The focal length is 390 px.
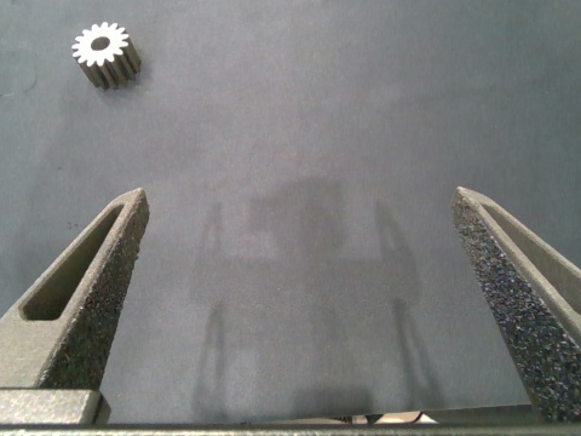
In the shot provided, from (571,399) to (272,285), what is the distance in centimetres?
16.7

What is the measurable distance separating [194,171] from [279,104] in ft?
0.255

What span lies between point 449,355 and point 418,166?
0.381ft

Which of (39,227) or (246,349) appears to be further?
(39,227)

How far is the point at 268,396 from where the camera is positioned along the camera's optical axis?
0.209 m

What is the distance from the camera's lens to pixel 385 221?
0.246 m

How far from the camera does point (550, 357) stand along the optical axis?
84 mm

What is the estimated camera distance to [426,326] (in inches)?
8.74

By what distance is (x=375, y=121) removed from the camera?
275 mm

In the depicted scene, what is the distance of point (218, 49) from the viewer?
0.304 metres

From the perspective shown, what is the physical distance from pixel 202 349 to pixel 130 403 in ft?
0.157

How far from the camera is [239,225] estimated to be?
24.6 cm

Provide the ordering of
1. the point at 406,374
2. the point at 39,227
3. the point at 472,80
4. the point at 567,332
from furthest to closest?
the point at 472,80 > the point at 39,227 > the point at 406,374 > the point at 567,332

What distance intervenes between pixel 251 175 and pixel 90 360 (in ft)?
0.624

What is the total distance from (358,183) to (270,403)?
14.1cm

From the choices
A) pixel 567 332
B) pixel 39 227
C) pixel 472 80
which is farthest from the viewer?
pixel 472 80

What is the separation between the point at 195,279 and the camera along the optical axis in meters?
0.234

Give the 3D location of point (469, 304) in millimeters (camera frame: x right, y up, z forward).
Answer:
(99, -48, 226)

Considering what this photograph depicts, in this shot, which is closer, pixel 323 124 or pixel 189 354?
pixel 189 354

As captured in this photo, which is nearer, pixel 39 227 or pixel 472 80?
pixel 39 227

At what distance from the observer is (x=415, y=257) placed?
9.34 inches

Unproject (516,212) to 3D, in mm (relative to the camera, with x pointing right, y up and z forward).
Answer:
(137, 3, 248)

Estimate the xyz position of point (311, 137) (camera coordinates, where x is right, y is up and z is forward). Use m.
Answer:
(0.014, 0.055, 0.271)
